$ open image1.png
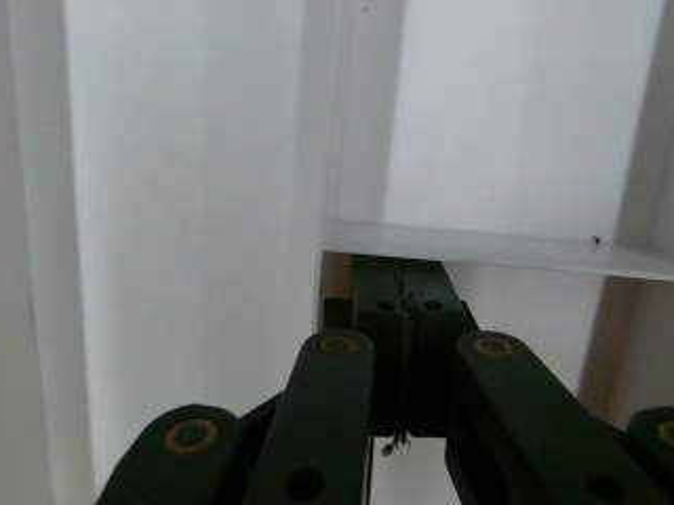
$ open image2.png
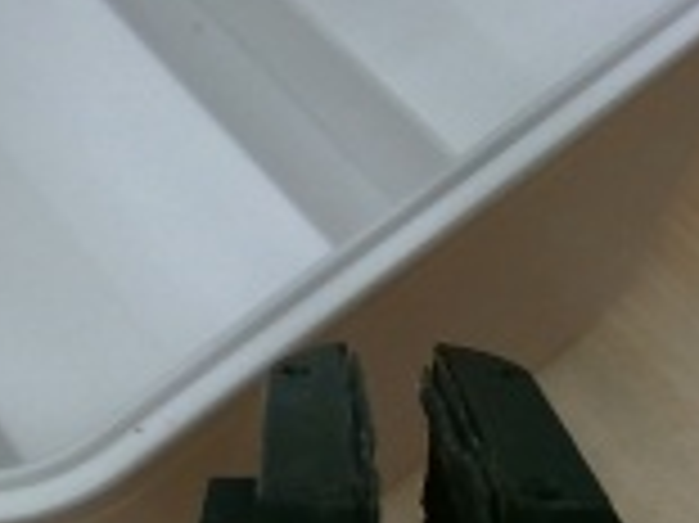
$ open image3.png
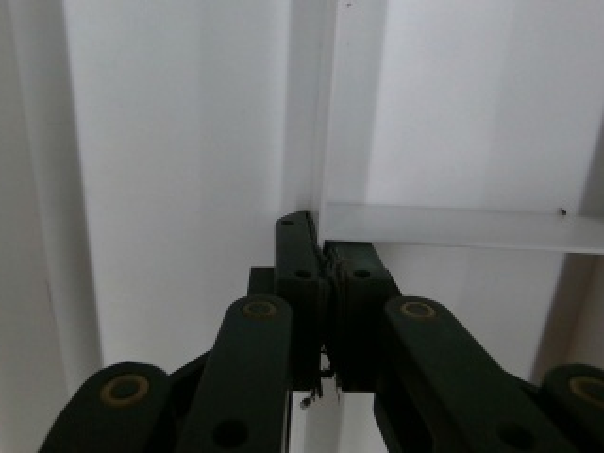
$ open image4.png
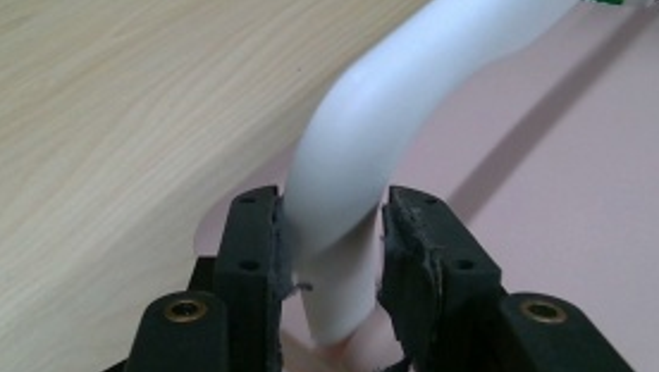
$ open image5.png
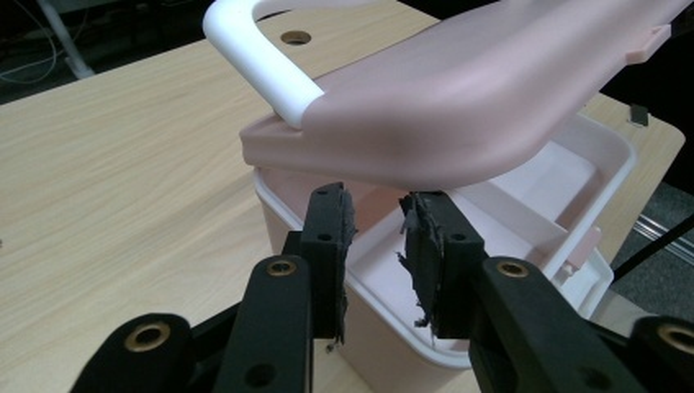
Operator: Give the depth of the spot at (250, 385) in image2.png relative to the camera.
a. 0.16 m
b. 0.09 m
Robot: b
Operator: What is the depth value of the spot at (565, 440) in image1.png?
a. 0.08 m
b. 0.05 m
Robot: b
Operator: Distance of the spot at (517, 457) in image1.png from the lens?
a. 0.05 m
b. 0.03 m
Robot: a
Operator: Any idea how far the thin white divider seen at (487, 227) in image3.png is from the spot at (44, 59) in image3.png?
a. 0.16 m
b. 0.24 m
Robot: a
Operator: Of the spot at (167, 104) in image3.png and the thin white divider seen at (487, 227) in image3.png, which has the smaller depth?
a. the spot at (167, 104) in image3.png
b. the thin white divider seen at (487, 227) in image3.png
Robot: b
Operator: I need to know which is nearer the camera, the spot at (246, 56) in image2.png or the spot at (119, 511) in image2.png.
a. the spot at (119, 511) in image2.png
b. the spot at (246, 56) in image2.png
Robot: a
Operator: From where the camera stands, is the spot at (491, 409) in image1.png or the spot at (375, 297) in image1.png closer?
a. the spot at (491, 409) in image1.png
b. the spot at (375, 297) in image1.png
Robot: a
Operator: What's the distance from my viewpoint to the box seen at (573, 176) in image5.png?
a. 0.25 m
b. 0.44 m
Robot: a
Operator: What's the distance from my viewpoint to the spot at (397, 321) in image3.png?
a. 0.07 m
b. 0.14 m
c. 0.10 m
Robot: a
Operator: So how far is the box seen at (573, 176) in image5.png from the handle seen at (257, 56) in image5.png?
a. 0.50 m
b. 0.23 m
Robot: b
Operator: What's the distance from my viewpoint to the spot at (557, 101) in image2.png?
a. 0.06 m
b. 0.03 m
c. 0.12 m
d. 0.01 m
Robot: c
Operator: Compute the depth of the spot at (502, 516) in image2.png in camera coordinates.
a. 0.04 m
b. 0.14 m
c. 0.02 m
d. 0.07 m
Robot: d
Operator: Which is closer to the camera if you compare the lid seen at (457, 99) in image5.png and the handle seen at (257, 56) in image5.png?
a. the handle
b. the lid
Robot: b
